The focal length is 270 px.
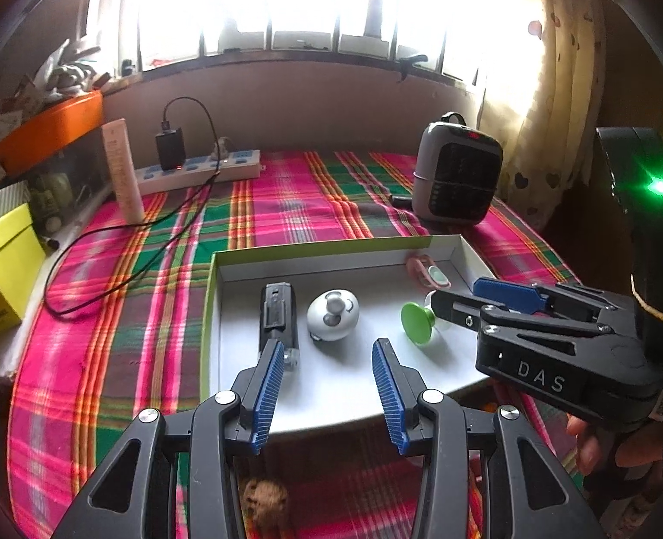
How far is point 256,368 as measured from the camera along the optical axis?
93mm

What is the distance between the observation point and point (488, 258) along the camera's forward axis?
0.956ft

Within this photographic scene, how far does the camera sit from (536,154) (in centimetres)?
54.4

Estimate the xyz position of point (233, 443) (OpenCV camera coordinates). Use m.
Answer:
(-0.028, 0.050, 0.062)

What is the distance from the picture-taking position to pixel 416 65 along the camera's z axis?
19.43 inches

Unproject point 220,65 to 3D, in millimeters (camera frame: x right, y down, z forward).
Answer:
(-216, -405, 376)

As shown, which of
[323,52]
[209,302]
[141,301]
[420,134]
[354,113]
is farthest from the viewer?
[420,134]

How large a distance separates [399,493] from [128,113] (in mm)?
691

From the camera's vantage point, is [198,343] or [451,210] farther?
[451,210]

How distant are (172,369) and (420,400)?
0.172 m

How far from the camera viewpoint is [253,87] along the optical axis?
426 millimetres

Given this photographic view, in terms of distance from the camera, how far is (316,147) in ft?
1.759

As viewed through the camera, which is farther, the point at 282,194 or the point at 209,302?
the point at 282,194

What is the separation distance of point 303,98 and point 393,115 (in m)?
0.212

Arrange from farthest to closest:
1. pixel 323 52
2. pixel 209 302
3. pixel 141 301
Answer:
pixel 323 52 > pixel 141 301 > pixel 209 302

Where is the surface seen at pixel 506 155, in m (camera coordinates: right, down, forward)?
(0.518, -0.340, 0.611)

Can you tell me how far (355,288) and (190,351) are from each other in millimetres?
148

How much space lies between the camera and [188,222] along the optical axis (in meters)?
0.294

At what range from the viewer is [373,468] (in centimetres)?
12.7

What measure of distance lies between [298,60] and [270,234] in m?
0.411

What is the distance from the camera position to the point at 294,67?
421 millimetres

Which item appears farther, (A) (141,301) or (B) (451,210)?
(B) (451,210)

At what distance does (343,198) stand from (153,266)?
0.255m
